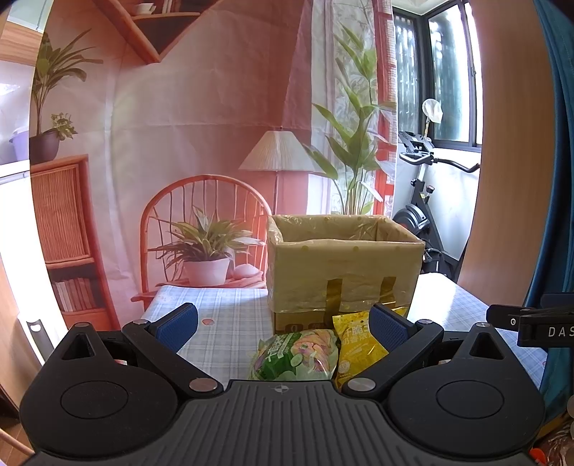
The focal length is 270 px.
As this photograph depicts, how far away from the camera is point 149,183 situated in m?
0.64

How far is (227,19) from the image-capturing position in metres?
0.56

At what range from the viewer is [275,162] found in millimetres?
765

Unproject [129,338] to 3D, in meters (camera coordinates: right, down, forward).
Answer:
(-0.054, 0.034, 0.079)

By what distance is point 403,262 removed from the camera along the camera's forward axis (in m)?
0.47

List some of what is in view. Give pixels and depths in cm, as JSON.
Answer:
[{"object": "green packet", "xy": [300, 355], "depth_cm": 36.9}]

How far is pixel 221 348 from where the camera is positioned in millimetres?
498

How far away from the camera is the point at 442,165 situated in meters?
1.50

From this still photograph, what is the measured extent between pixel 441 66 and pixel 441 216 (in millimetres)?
1288

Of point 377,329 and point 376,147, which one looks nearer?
point 377,329

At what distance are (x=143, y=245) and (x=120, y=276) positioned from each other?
0.410ft

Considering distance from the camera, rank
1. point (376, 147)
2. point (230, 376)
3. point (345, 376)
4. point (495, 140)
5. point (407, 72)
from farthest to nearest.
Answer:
point (407, 72) → point (376, 147) → point (495, 140) → point (230, 376) → point (345, 376)

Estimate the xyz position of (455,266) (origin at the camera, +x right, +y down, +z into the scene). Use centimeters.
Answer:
(91.8, 12.6, 121.5)

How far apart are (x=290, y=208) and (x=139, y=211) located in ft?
1.48

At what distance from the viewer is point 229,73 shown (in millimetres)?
628

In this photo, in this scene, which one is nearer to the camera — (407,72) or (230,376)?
(230,376)

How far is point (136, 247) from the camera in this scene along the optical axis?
0.68m

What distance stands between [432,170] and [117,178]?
1.70m
